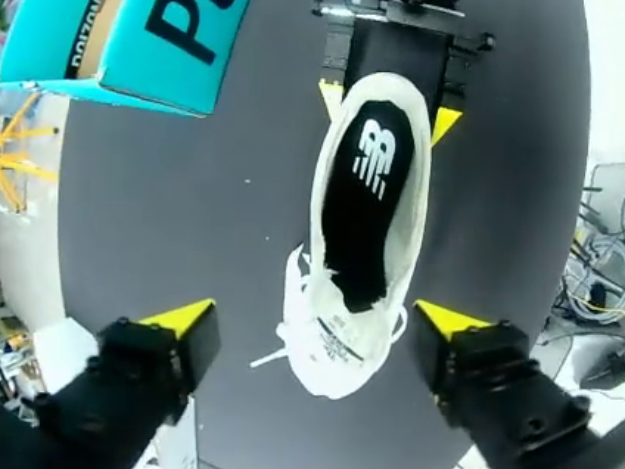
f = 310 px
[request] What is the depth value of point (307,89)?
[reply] From the viewpoint of this photo, point (307,89) is 276 mm away.
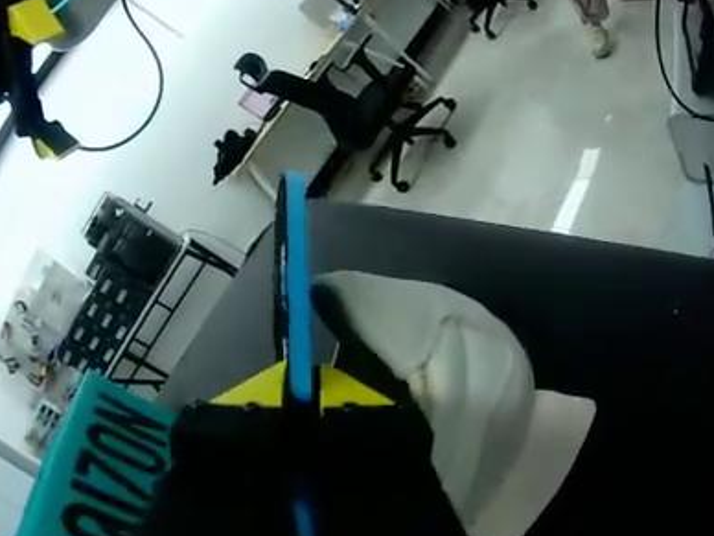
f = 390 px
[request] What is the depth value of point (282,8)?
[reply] From the viewpoint of this photo, point (282,8) is 2657 mm away.
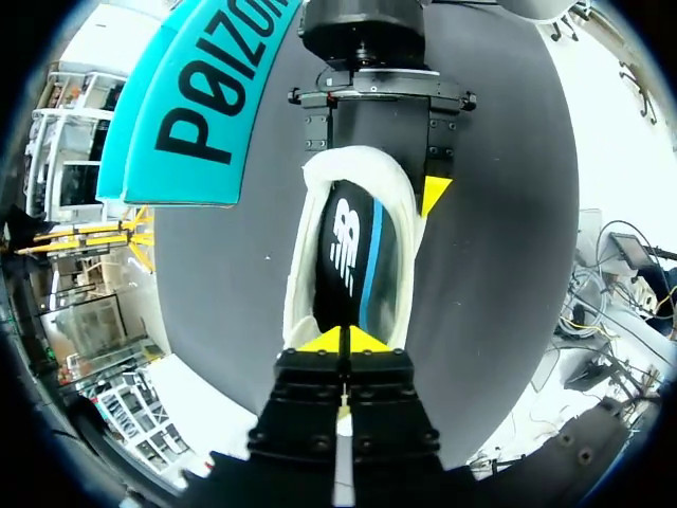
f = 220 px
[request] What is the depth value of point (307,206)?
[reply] From the viewpoint of this photo, point (307,206) is 140 mm away.
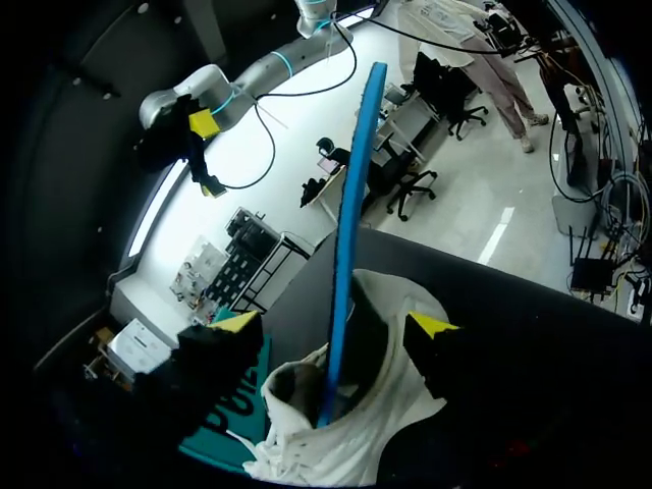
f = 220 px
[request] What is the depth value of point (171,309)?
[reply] From the viewpoint of this photo, point (171,309) is 3006 mm away.
